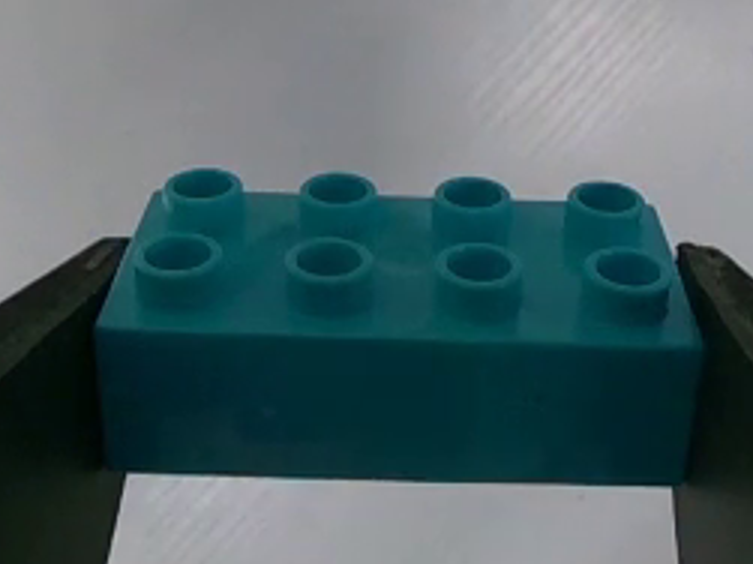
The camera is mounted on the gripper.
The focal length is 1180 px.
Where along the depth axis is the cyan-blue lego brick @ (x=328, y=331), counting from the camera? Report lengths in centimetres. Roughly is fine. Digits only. 12
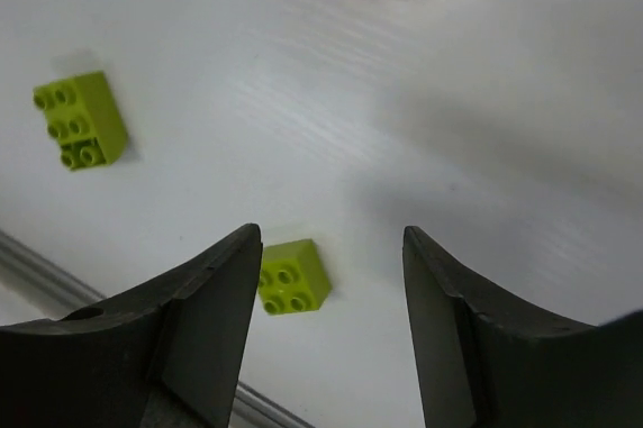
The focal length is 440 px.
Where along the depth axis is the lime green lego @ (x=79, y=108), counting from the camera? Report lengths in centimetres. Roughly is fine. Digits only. 22
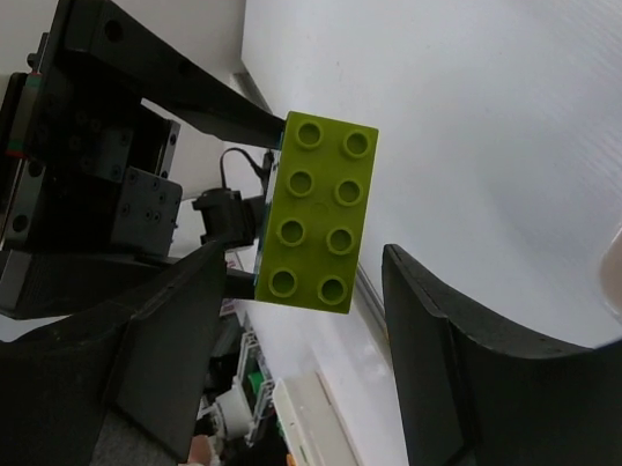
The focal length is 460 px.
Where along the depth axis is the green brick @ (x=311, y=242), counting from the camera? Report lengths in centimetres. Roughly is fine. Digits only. 15
